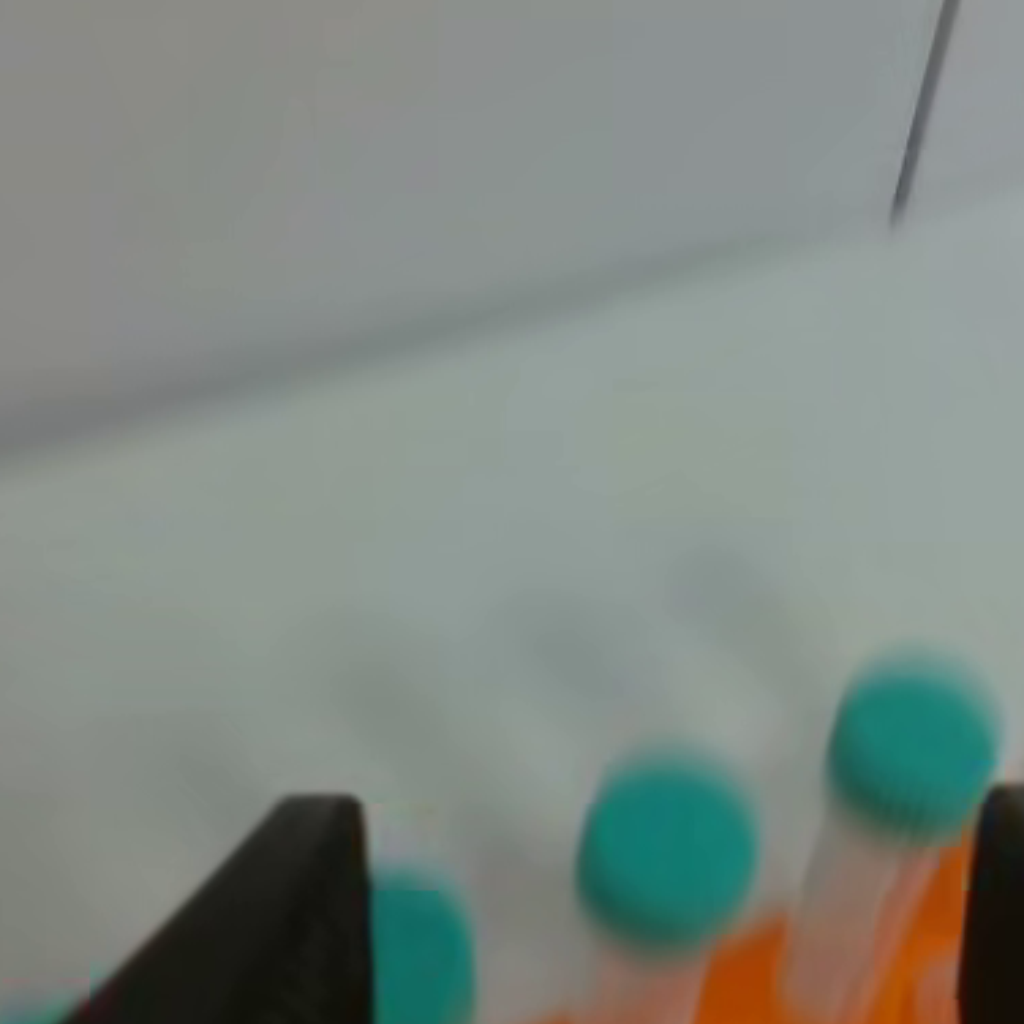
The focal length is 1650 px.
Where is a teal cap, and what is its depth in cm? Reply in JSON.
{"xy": [913, 750], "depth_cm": 21.3}
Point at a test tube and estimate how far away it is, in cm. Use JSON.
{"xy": [671, 832], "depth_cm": 20.1}
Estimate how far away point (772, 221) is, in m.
0.50
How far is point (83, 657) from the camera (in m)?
0.37
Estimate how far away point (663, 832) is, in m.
0.20
